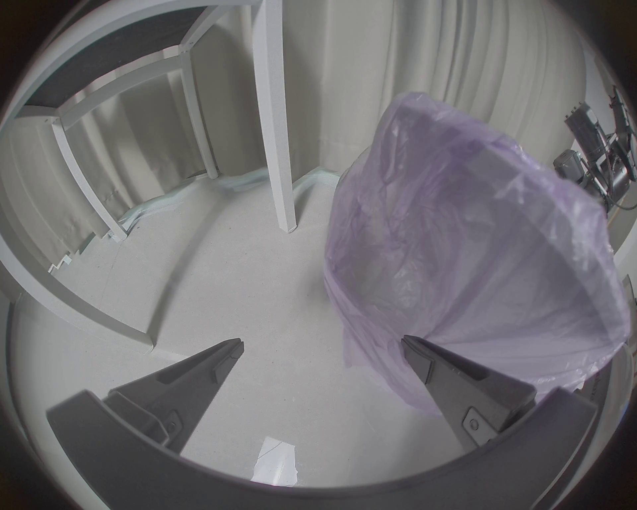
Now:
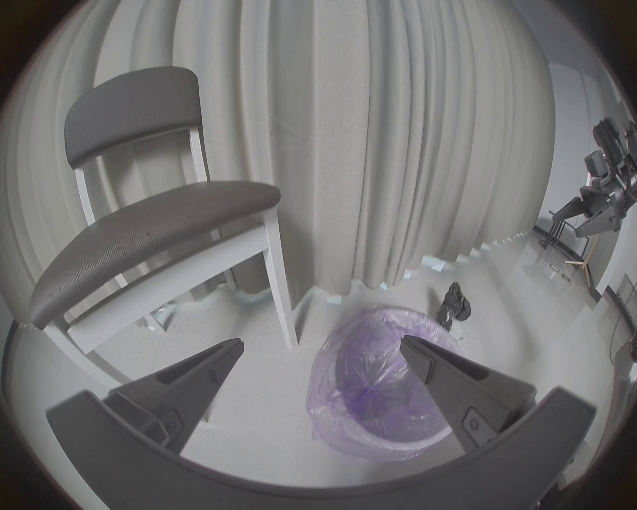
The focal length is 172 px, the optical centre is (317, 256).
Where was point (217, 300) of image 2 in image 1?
[192, 193]
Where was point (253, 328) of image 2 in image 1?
[234, 212]
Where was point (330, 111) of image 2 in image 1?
out of view
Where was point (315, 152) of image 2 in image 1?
out of view
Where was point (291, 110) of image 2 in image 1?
out of view
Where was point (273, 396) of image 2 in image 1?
[254, 298]
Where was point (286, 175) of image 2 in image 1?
out of view
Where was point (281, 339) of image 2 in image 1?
[272, 221]
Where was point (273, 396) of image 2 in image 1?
[255, 298]
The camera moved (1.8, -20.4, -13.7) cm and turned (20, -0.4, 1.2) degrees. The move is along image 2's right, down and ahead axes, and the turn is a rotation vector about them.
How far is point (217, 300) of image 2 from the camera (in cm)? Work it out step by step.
Same point in image 1: (192, 193)
Lens distortion: too large to triangulate
Estimated depth ≈ 61.7 cm
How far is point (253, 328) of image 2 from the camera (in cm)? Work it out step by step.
Same point in image 1: (234, 212)
Lens distortion: too large to triangulate
Estimated depth ≈ 52.5 cm
